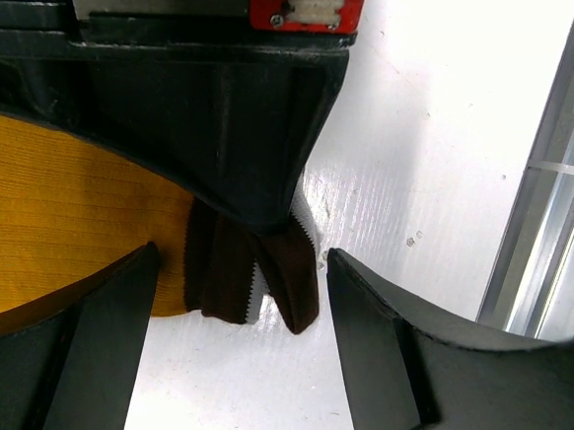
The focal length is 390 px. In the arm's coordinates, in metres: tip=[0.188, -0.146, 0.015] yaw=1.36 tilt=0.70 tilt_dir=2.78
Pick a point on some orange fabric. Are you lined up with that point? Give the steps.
Orange fabric: at (42, 207)
Spot straight below the gripper: (241, 253)
Error right in the picture: about -0.072 m
Error up in the picture: about 0.018 m
Picture right, in the arm's axes = (cos(yaw), sin(yaw)) = (cos(1.36), sin(1.36)) = (0.209, 0.978)
Picture up, in the arm's axes = (-sin(yaw), cos(yaw)) = (-0.978, 0.209)
Move = error right * picture right + error up * picture up = -0.072 * (0.209, 0.978) + 0.018 * (-0.978, 0.209) = (-0.033, -0.067) m
Target = tip + move = (0.188, -0.146) + (-0.033, -0.067) = (0.155, -0.213) m
Distance to move = sqrt((-0.033)^2 + (-0.067)^2) = 0.075 m
Lined up (within 0.02 m)? 0.075 >= 0.02, so no
